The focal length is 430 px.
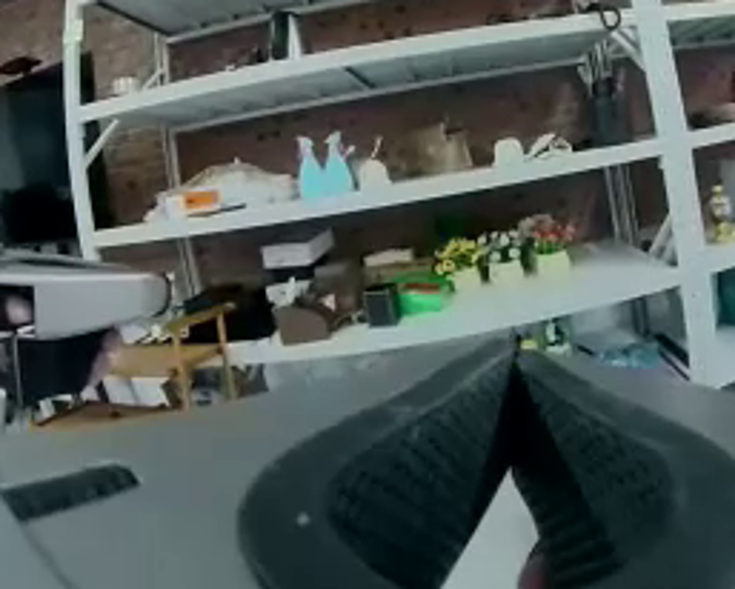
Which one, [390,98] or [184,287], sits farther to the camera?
[184,287]

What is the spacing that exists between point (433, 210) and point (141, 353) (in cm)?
121.0

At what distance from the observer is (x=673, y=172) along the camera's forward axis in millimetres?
1032

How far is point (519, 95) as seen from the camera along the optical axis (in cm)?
163.0

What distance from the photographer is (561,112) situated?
161.5 centimetres

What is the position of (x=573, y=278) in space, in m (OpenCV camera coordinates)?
(0.670, -0.024, 1.359)

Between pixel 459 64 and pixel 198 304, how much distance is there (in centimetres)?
130.5

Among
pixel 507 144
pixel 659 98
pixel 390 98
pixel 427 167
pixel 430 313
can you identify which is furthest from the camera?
pixel 390 98

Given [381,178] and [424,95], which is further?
[424,95]

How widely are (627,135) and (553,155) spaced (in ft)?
0.837

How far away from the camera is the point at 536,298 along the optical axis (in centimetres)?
130.9

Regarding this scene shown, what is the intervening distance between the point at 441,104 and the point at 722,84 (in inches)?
53.86

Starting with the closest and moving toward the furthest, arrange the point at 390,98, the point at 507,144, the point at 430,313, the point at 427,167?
the point at 507,144
the point at 430,313
the point at 427,167
the point at 390,98

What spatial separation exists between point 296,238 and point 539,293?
3.186ft

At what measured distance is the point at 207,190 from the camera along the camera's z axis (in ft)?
5.184

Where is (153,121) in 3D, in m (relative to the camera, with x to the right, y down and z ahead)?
(-0.927, -0.645, 1.748)

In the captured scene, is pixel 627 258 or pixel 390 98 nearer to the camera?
pixel 627 258

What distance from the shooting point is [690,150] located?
1000 mm

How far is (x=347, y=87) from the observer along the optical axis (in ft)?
5.207

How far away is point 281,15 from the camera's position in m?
1.261

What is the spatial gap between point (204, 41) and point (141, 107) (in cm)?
74.3

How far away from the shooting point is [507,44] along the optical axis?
1067mm

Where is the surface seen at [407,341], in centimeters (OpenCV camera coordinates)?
(11.5, 14.1, 135.4)
